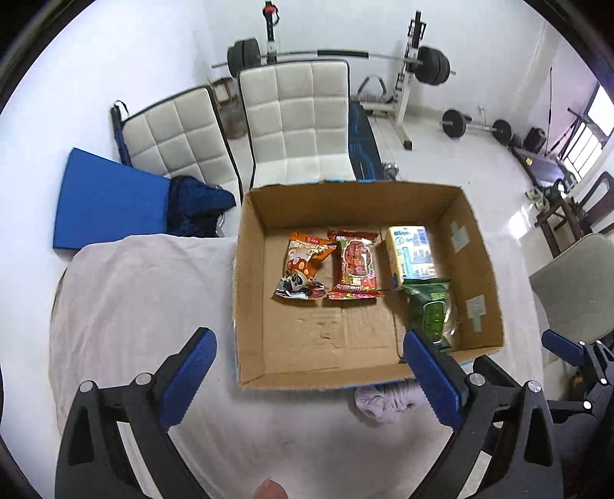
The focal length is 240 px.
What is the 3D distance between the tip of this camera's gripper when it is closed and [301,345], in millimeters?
206

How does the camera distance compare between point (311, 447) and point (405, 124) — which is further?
point (405, 124)

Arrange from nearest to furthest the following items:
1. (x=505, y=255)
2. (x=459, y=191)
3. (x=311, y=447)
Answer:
(x=311, y=447) < (x=459, y=191) < (x=505, y=255)

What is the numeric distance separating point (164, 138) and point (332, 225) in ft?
2.299

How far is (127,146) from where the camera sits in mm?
574

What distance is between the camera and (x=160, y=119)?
0.570 meters

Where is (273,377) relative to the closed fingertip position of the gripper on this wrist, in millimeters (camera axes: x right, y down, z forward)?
(-44, 114, 136)

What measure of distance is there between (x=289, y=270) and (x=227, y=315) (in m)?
0.119

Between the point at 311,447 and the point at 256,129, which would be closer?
the point at 311,447

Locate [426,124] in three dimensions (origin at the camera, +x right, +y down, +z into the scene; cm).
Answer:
(106.2, -122.9, 167.7)

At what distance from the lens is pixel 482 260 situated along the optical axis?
0.265 m

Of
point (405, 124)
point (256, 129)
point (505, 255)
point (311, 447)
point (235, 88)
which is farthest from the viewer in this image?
point (405, 124)

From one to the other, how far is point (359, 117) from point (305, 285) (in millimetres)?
1495

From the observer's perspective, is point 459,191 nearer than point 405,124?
Yes

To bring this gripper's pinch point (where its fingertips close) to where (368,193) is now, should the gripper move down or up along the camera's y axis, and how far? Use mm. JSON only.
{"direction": "up", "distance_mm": 132}

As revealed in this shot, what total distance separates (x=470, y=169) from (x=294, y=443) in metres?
2.010

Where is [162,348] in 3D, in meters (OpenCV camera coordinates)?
(-0.239, 0.145, 0.310)

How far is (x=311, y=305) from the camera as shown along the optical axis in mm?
340

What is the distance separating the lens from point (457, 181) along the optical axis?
137.1cm

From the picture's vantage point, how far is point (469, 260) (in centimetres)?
29.6

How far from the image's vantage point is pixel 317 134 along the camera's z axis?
81.1 cm

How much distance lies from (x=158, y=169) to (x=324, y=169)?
2.125ft

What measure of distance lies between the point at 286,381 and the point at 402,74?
1919 millimetres

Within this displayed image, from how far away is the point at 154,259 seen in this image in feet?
1.243

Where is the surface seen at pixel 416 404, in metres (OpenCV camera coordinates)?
(0.159, 0.213, 0.272)

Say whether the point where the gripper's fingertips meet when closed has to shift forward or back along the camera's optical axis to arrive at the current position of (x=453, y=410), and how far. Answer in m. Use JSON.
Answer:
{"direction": "back", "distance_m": 0.074}

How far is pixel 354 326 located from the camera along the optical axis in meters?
0.326
